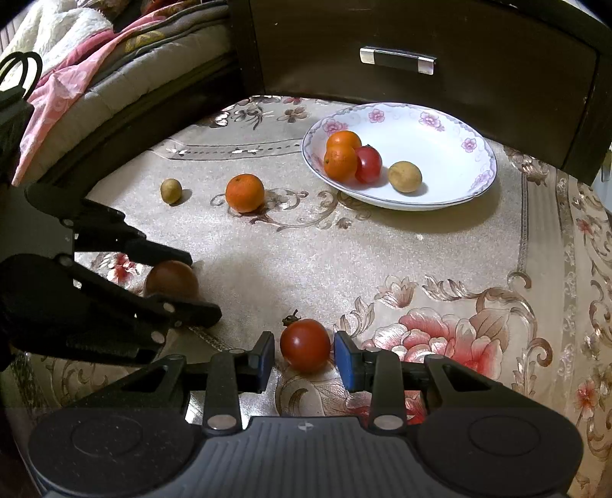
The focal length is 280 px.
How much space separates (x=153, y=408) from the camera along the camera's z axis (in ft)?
0.18

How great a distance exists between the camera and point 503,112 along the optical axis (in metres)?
0.23

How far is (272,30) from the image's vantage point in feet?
0.97

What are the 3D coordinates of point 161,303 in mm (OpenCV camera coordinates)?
(-81, 18, 142)

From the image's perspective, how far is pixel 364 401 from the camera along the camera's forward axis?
14.5 centimetres

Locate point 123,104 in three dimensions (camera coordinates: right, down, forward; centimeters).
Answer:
(-24.9, -22.3, 27.2)

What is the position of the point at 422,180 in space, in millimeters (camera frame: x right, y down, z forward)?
(103, -81, 233)

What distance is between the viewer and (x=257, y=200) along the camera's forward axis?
0.771 feet

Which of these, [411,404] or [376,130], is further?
[376,130]

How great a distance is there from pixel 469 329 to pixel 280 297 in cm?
12.8

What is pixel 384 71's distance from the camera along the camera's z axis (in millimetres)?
276

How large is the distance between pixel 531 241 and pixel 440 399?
0.21 meters

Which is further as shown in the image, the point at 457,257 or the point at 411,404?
the point at 457,257

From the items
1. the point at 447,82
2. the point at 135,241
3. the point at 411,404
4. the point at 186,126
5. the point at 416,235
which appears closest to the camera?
the point at 411,404

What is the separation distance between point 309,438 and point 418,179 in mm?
212

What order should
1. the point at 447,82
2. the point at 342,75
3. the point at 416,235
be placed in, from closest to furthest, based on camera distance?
the point at 416,235 → the point at 447,82 → the point at 342,75

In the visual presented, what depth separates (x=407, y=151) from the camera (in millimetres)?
260

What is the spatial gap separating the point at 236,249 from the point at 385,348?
0.450ft

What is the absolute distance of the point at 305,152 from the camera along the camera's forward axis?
0.766 feet

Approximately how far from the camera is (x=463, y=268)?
0.601 feet

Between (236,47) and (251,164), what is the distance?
0.851 ft

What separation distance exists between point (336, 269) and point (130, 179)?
0.957 feet

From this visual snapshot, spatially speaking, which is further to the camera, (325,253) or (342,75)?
(342,75)
